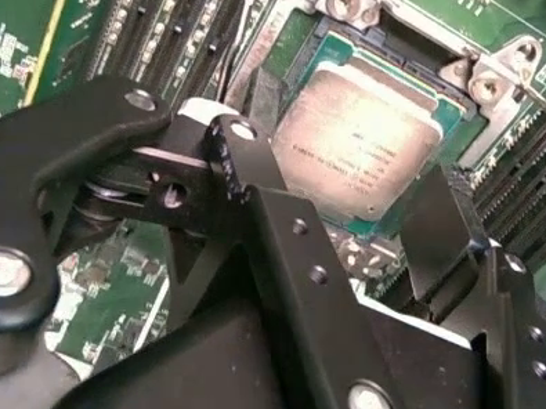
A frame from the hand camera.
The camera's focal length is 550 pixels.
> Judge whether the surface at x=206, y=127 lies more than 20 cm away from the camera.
No.
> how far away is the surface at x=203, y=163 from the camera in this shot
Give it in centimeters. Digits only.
10.7
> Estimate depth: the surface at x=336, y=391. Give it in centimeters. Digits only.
6.3
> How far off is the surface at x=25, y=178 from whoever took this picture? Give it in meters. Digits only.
0.076
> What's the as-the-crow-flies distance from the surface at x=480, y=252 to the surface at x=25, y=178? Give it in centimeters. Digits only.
9.2
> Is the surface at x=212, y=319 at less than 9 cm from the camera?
Yes.
